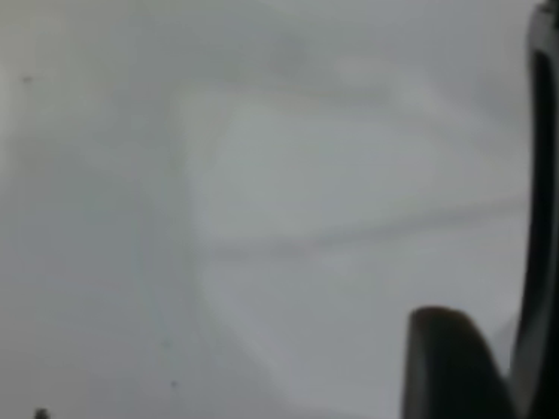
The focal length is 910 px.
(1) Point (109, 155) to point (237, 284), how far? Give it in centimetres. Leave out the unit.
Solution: 6
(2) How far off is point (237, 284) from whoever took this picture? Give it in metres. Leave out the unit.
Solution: 0.33
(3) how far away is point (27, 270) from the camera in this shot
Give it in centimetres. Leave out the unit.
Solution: 28
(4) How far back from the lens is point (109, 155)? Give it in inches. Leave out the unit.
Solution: 12
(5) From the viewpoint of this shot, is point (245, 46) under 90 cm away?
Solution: Yes
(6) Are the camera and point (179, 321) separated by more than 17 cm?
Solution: Yes
